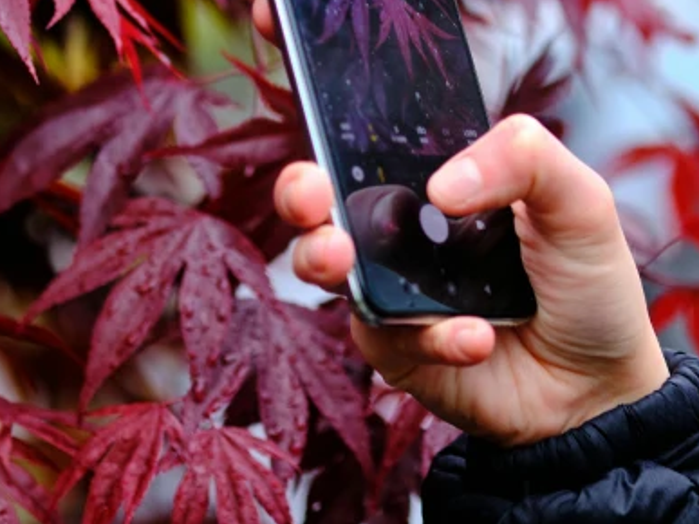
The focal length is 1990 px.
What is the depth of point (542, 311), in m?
0.56
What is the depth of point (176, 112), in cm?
61.2
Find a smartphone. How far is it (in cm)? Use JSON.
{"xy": [372, 35], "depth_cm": 55.0}
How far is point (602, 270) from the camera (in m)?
0.55
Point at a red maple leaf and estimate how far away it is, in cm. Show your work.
Position in the image: (152, 279)
Endpoints: (27, 318), (250, 243)
Size in the image = √((250 − 27)² + (318 − 243)²) = 235 px
Real size ≈ 6.7 cm
Distance from the camera = focal length × real size ÷ size in the image = 1990 × 6.7 ÷ 235 = 56.7 cm
